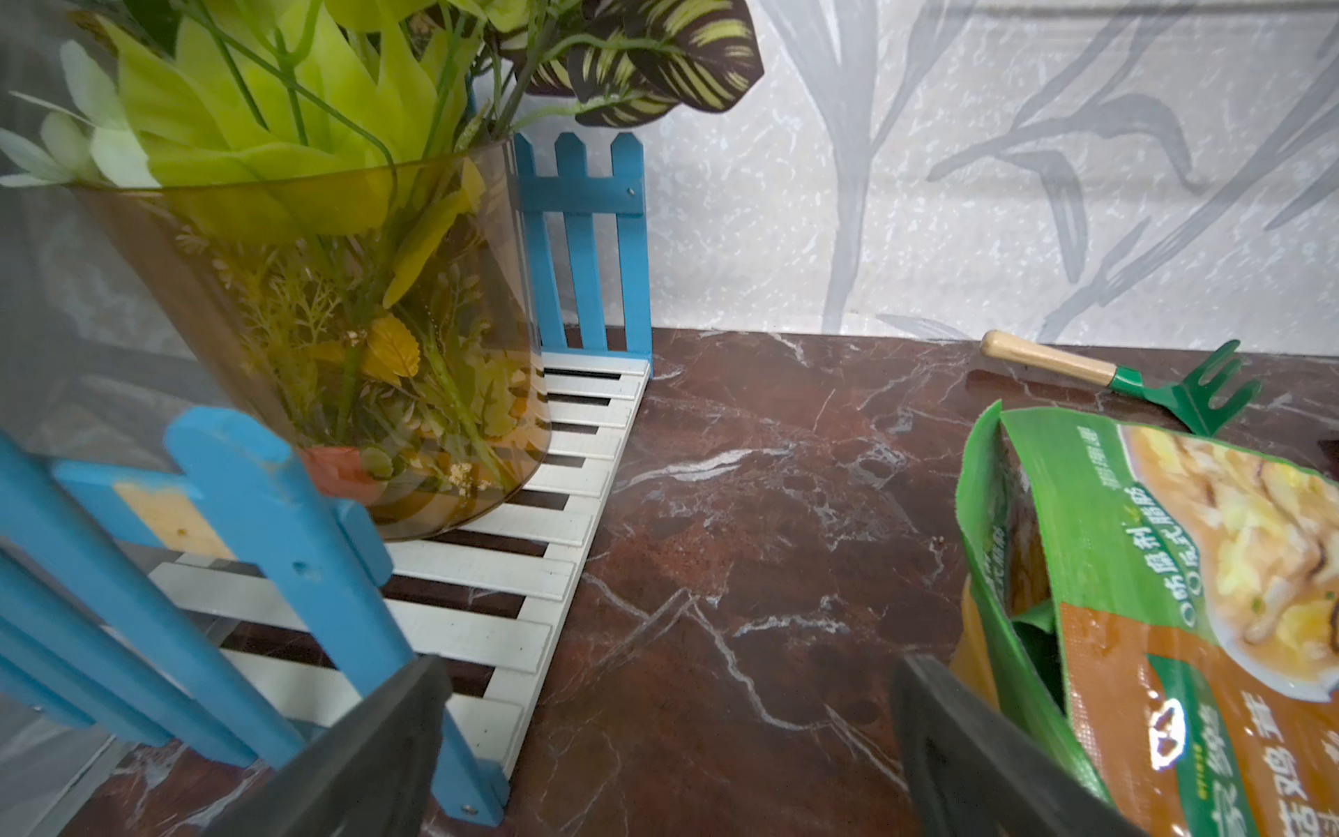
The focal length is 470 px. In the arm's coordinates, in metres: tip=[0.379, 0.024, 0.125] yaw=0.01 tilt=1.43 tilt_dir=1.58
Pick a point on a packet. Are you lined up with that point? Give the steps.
Packet: pixel (1155, 545)
Spot straight below the gripper: below the image
Offset right in the image ≈ 0.131 m
Offset up in the image ≈ 0.036 m
Image right, in the arm's axes = (cos(yaw), sin(yaw)) = (cos(0.01), sin(0.01)) = (1.000, 0.010)
Image up, in the arm's axes = (-sin(yaw), cos(yaw)) = (-0.010, 1.000)
Move = offset right · image right + offset up · image up = 0.131 · (1.000, 0.010) + 0.036 · (-0.010, 1.000) = (0.131, 0.037) m
Target = tip + move = (0.379, 0.024) + (0.131, 0.037) = (0.510, 0.061) m
Length of the move = √(0.131² + 0.037²) = 0.136 m
Lined up (within 0.02 m)? 0.136 ≥ 0.02, so no
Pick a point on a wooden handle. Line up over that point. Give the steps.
Wooden handle: pixel (1006, 347)
Spot straight below the gripper: below the image
Offset right in the image ≈ 0.273 m
Offset up in the image ≈ 0.290 m
Image right, in the arm's axes = (cos(yaw), sin(yaw)) = (cos(0.01), sin(0.01)) = (1.000, 0.010)
Image up, in the arm's axes = (-sin(yaw), cos(yaw)) = (-0.010, 1.000)
Move = offset right · image right + offset up · image up = 0.273 · (1.000, 0.010) + 0.290 · (-0.010, 1.000) = (0.270, 0.293) m
Target = tip + move = (0.379, 0.024) + (0.270, 0.293) = (0.649, 0.317) m
Length of the move = √(0.270² + 0.293²) = 0.398 m
Lined up before moving (within 0.02 m)? 0.398 ≥ 0.02, so no
